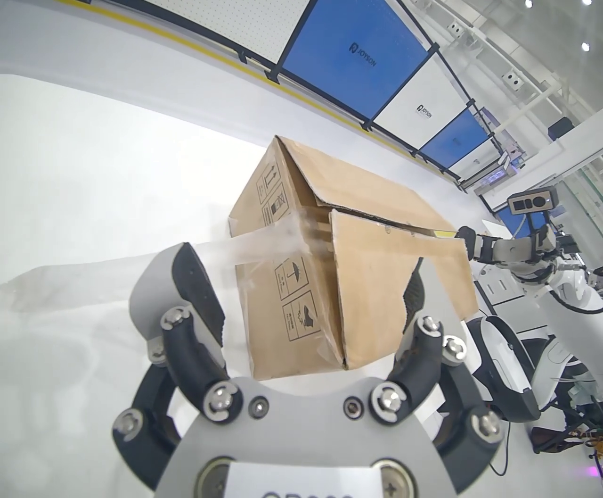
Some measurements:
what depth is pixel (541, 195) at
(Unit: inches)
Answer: Roughly 13.1 in.
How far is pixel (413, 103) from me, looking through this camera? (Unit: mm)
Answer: Somewhere near 2768 mm.
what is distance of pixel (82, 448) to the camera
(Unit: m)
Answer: Approximately 0.167 m.
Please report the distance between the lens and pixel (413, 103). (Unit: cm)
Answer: Estimated at 275.5 cm.
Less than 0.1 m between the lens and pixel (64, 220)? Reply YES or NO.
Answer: NO
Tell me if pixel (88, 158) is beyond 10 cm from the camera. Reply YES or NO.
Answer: YES
